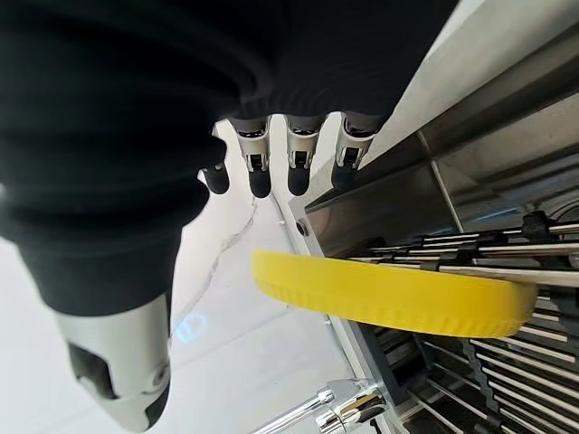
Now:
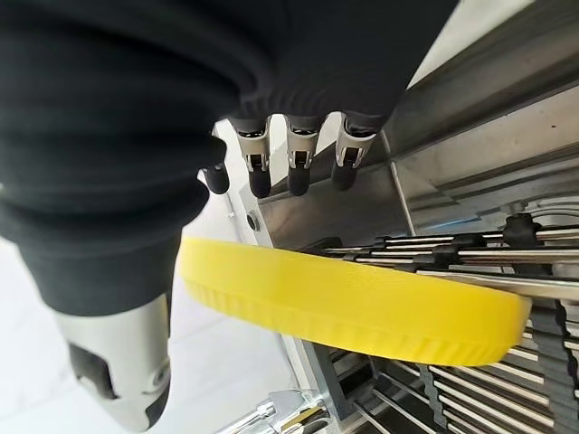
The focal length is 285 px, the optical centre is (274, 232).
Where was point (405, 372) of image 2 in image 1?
[458, 363]
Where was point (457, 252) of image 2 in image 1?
[477, 248]
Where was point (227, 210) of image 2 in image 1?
[278, 218]
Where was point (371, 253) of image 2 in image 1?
[408, 252]
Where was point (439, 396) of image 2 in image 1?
[488, 382]
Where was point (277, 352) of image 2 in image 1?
[333, 345]
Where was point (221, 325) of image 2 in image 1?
[281, 319]
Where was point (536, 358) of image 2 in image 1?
[565, 339]
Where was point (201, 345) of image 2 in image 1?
[265, 337]
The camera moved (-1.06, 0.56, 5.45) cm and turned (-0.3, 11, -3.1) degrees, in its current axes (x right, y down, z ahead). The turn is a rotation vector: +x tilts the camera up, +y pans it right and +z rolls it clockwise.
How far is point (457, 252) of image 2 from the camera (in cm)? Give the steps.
In image 1: (477, 248)
Lens distortion: small
Corrected for the turn = (477, 248) rotated by (0.3, -11, 3.1) degrees = (403, 253)
Parallax in x = 403 − 457 = -54 px
Pixels from centre = 403 − 274 = 129 px
Depth = (focal length × move right − pixels from centre × move ahead) / parallax = (285 × (-1.06) − 129 × 5.45) / (-54) = (-302.1 − 703.05) / (-54) = -1005.15 / (-54) = 18.6 cm
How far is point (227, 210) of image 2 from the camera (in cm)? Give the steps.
In image 1: (278, 218)
Lens distortion: small
Corrected for the turn = (278, 218) rotated by (0.3, -11, 3.1) degrees = (224, 215)
Parallax in y = 215 − 210 = 5 px, too small to triangulate
Depth by eye ≈ 47.0 cm
